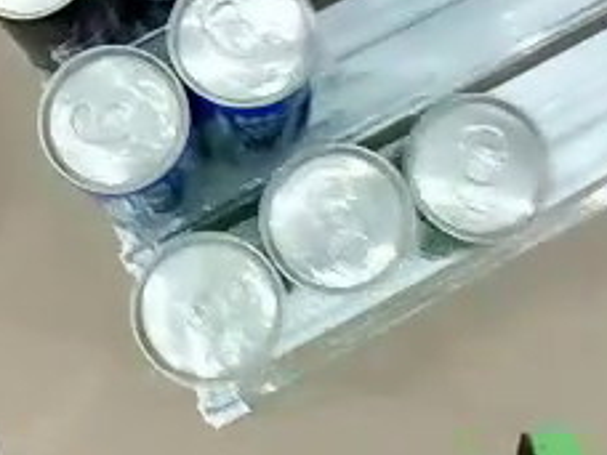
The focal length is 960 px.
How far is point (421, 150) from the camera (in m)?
0.325
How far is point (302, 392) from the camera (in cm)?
45.0
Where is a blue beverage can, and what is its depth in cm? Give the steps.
Position in the image: (243, 30)
Edges: (171, 61), (312, 61)
Apparent size = 312 - 171 = 141 px
Actual size ≈ 4.9 cm
Distance from the camera = focal length × actual size / apparent size = 960 × 4.9 / 141 = 33.4 cm
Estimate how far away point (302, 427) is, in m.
0.448
